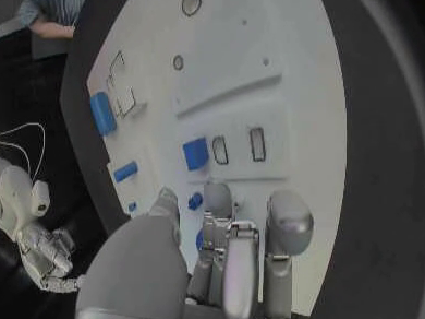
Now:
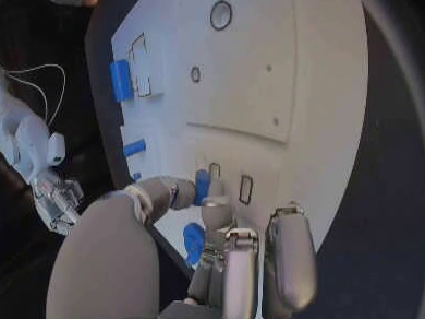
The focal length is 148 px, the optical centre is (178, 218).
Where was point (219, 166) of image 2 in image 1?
[223, 138]
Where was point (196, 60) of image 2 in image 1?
[176, 51]
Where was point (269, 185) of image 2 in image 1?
[279, 125]
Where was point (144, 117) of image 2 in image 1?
[130, 138]
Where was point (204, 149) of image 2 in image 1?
[201, 130]
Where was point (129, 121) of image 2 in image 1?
[115, 154]
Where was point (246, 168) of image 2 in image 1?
[251, 122]
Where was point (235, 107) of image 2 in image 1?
[224, 69]
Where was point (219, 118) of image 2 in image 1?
[211, 88]
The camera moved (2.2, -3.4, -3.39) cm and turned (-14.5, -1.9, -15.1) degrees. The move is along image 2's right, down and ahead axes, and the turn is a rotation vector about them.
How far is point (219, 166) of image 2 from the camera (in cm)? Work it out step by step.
In image 1: (223, 138)
Lens distortion: too large to triangulate
Estimated depth ≈ 14.0 cm
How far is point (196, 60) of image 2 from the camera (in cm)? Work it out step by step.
In image 1: (176, 51)
Lens distortion: too large to triangulate
Estimated depth ≈ 10.8 cm
